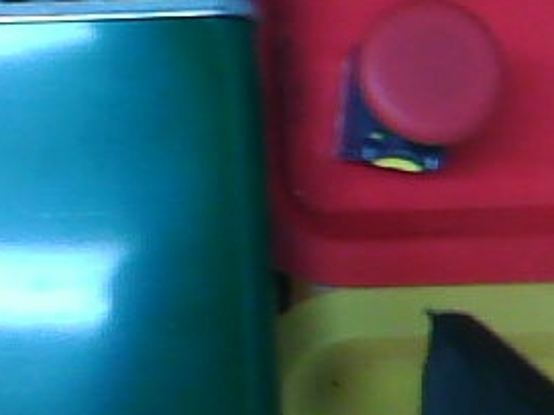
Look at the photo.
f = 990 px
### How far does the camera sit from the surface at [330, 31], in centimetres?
34.2 centimetres

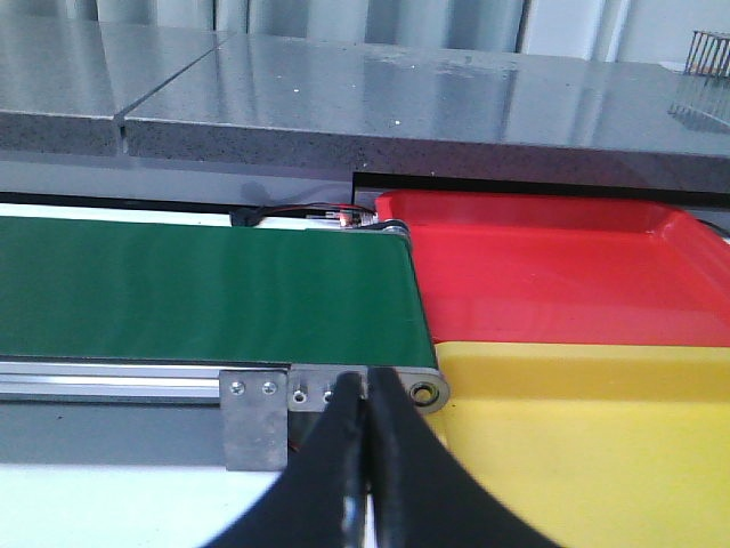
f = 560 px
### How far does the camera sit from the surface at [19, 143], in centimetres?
53.6 centimetres

